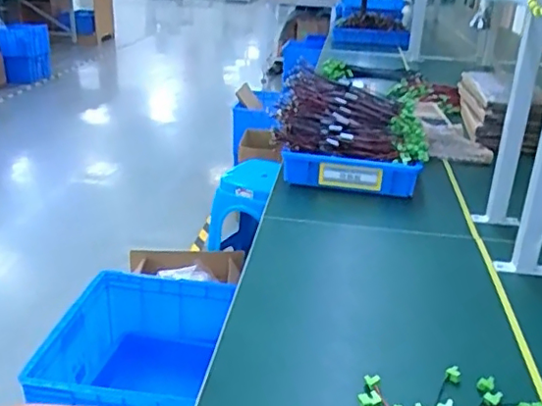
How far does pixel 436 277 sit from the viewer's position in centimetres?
109.8

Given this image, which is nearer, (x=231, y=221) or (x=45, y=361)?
(x=45, y=361)

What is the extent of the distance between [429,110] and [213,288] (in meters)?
0.994

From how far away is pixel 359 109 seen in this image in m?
1.351

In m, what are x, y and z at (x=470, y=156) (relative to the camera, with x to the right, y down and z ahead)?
(0.502, -0.117, 1.455)

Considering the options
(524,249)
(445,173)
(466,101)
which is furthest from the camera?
(466,101)

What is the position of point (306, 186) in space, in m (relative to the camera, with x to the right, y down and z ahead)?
(0.078, -0.035, 1.254)

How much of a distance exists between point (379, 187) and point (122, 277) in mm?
632

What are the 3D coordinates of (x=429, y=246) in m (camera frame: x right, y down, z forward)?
(0.304, 0.084, 1.109)

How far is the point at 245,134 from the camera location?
9.454ft

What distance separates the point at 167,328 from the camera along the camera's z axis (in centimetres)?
138.5

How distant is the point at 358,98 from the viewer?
1.355 metres

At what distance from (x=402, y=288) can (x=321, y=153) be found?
336mm

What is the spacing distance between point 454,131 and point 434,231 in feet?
1.701

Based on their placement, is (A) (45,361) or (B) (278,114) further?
(B) (278,114)

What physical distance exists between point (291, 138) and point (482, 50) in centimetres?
178.0

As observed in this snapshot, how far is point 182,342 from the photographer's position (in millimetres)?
1391

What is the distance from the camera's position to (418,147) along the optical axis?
1.207 metres

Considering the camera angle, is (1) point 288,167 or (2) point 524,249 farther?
(1) point 288,167

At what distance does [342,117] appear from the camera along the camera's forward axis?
1295mm

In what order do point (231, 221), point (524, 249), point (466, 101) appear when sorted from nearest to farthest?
point (524, 249), point (466, 101), point (231, 221)

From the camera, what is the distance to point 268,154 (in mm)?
2334

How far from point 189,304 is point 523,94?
0.845 metres
